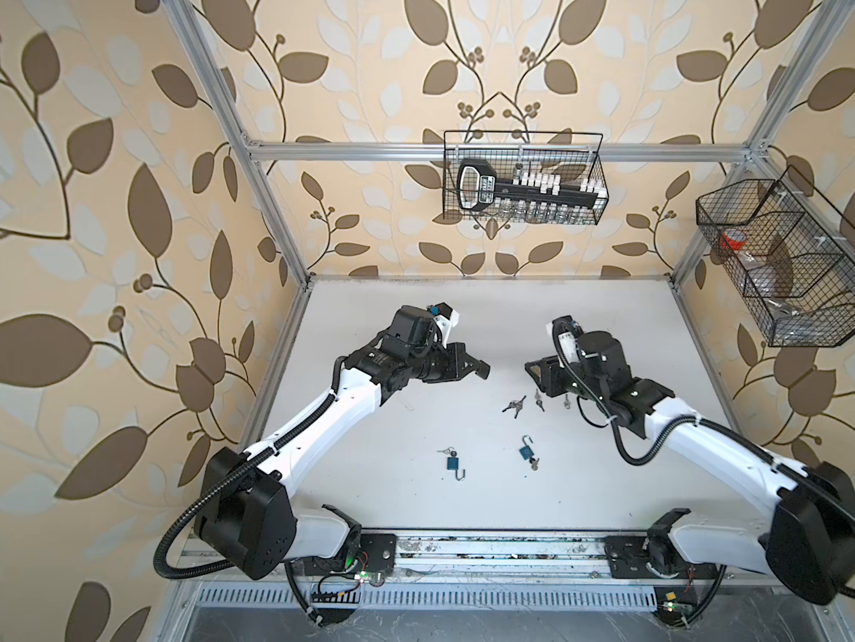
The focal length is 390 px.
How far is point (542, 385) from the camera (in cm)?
75.4
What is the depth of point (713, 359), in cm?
109.8
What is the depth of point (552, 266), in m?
1.232
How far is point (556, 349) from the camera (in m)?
0.618
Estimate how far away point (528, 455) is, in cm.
87.8
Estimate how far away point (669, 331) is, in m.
1.107
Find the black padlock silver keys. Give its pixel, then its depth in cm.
(517, 405), 95.6 cm
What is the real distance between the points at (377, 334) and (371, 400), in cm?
12.6
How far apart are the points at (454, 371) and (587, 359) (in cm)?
22.6
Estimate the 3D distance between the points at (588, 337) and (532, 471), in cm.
36.8
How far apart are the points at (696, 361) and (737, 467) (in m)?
0.650
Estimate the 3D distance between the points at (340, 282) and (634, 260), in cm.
91.7
